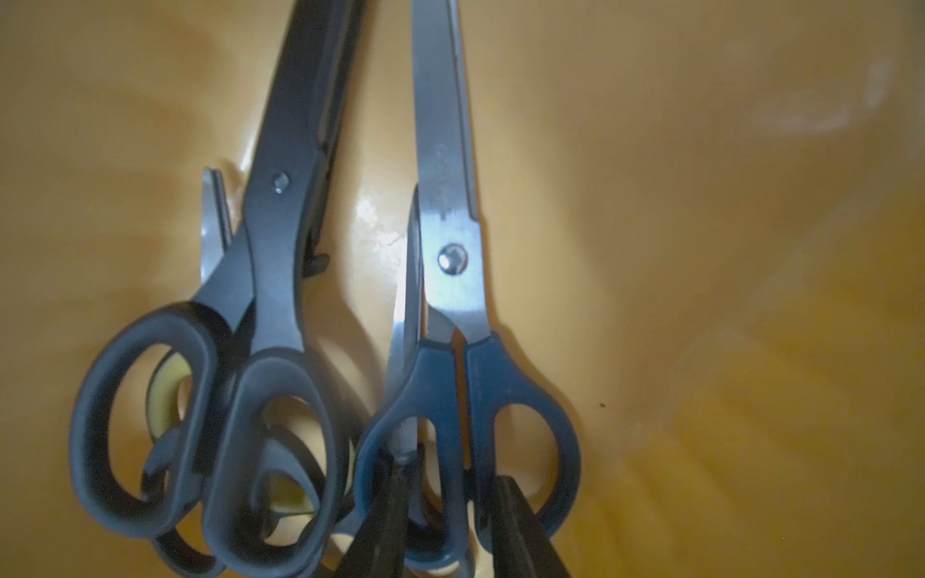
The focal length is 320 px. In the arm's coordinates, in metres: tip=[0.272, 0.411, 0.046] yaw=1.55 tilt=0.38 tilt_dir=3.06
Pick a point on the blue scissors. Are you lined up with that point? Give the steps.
Blue scissors: pixel (444, 243)
Spot straight below the gripper: (455, 482)
Error right in the picture ~ -0.003 m
Error up in the picture ~ 0.065 m
Picture right, in the arm's axes = (cos(yaw), sin(yaw)) = (cos(1.55), sin(1.55)) = (0.021, 1.000)
Picture up, in the arm's axes = (-sin(yaw), cos(yaw)) = (-1.000, 0.021)
Move = error right * picture right + error up * picture up = -0.003 * (0.021, 1.000) + 0.065 * (-1.000, 0.021) = (-0.065, -0.002) m
Goal = tip + move = (0.272, 0.411) + (-0.065, -0.002) = (0.207, 0.409) m
Distance to move = sqrt((-0.065)**2 + (-0.002)**2) = 0.065 m
Lined up (within 0.02 m)? 0.065 >= 0.02, so no
